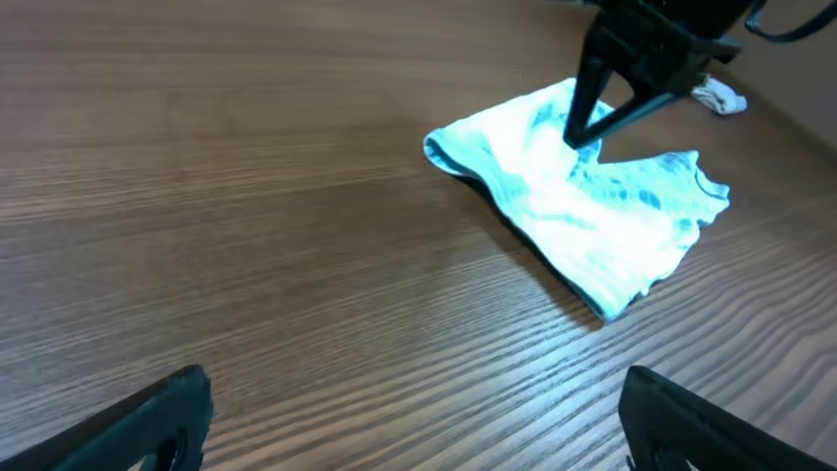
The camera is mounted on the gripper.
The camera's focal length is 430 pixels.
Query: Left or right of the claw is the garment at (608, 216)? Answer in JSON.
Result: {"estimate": "right"}
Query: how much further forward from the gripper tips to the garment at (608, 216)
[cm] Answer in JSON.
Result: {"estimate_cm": 24.4}
